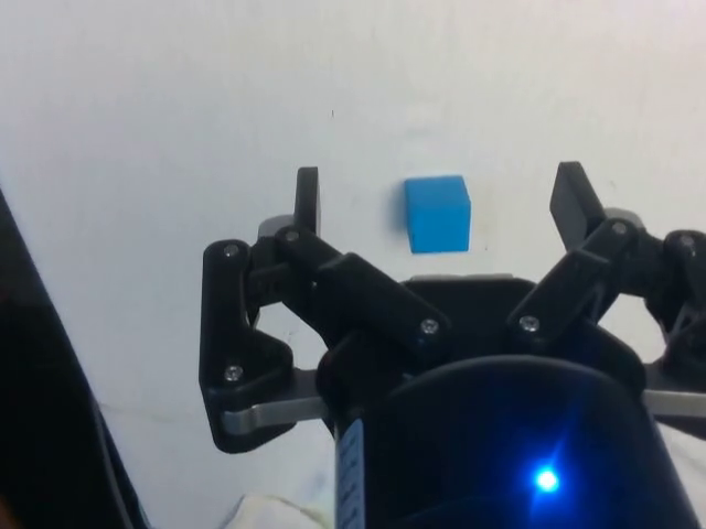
[request] Taking depth into account, what's the distance between the blue cube at pixel (438,215) and the surface at (139,504)?
[reply] 57.7 cm
[request] How big is the depth gap between the surface at (139,504) and the surface at (623,20)?
[reply] 35.9 cm
[request] What's the distance to the surface at (169,271) from the camera position?
[reply] 64.3 cm
[request] Tell me the distance from the viewpoint to the blue cube at pixel (438,215).
[reply] 55.8 cm
[request] How far is the surface at (124,137) from where the picture was taken?
[reply] 55.7 cm
[request] How far away does the surface at (334,181) sit from the point where this was shot?
[reply] 58.7 cm
[request] What's the z-distance of the surface at (65,135) from the camera?
[reply] 55.5 cm
